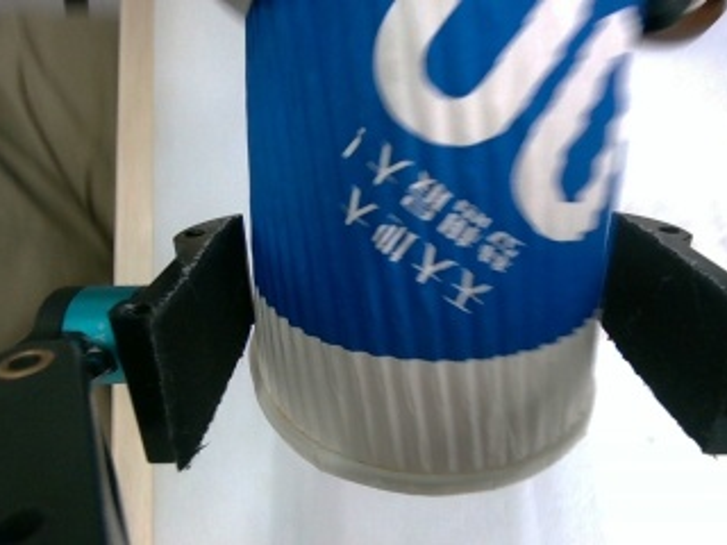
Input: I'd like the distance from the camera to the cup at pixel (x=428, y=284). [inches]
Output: 3.0 inches
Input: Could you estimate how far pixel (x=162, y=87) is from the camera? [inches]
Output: 8.4 inches
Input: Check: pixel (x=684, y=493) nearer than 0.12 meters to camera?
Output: no
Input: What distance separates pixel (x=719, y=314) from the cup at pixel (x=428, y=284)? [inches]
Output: 1.8 inches
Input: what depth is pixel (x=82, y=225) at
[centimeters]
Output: 29.9 centimeters
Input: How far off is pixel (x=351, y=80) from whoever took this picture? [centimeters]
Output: 6.6 centimeters
